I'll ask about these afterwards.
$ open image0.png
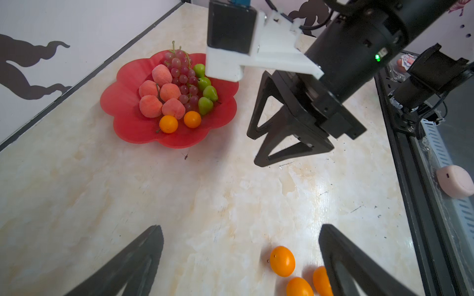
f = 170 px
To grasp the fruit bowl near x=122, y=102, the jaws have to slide left.
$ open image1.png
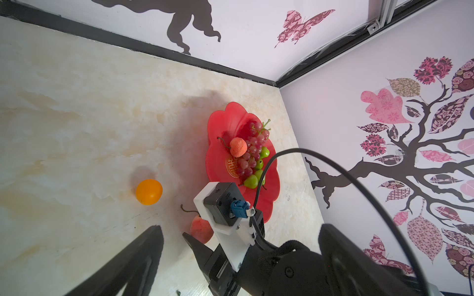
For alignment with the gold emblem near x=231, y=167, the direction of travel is left.
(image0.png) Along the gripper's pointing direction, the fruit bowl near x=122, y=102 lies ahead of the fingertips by twenty-six centimetres.
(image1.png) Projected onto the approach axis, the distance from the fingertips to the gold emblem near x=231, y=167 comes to twenty-six centimetres.
